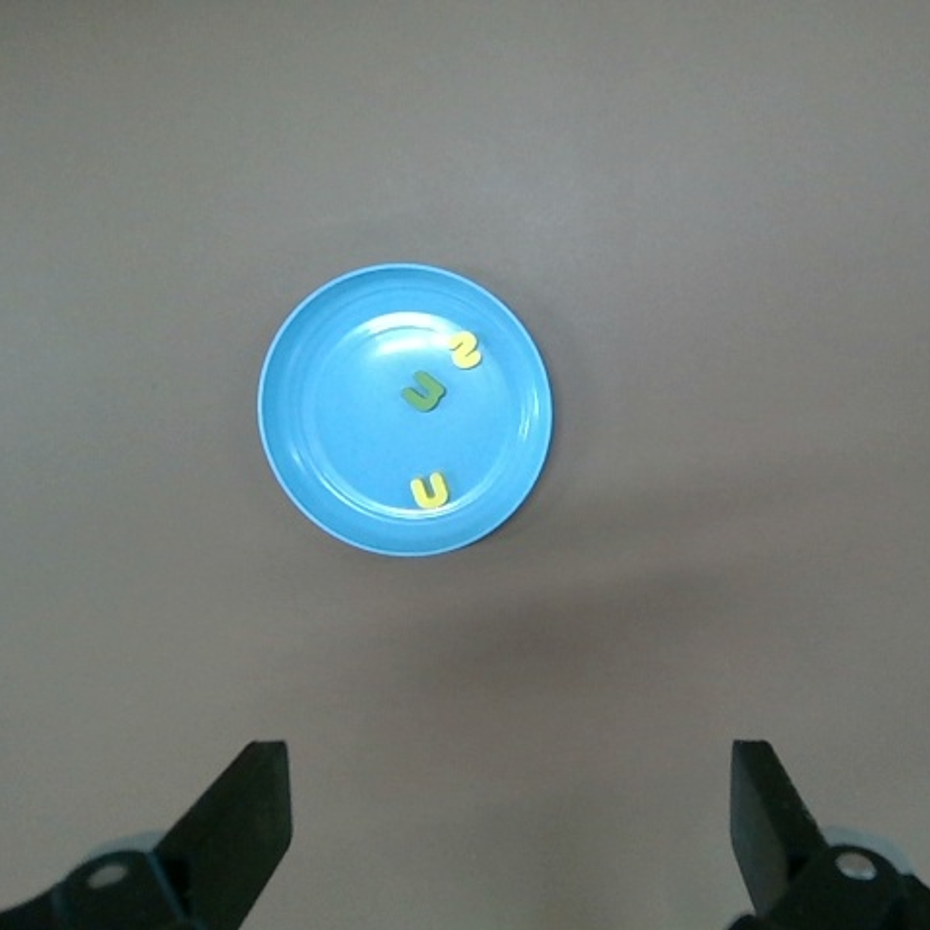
The blue plate is roughly 19.7 cm across.
Along the camera's viewing axis, the blue plate is 52.3 cm out.
